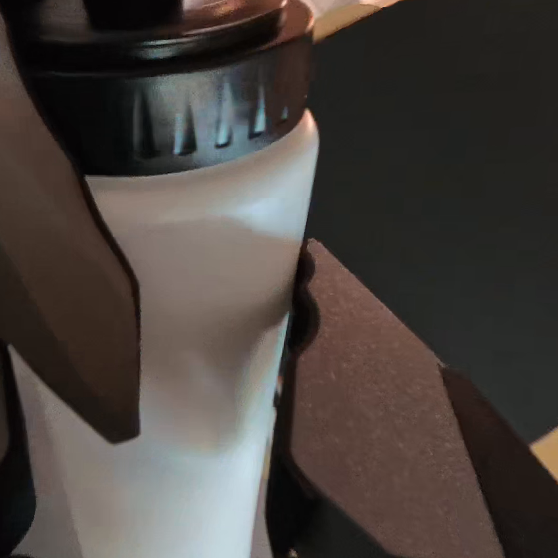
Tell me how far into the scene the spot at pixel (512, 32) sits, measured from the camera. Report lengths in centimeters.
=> 43
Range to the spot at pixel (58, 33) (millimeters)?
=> 74
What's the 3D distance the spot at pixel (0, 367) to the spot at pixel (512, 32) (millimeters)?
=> 443
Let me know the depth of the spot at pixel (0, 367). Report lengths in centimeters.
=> 8
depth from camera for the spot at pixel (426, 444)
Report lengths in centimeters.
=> 8
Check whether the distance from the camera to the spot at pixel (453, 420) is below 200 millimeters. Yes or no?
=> Yes
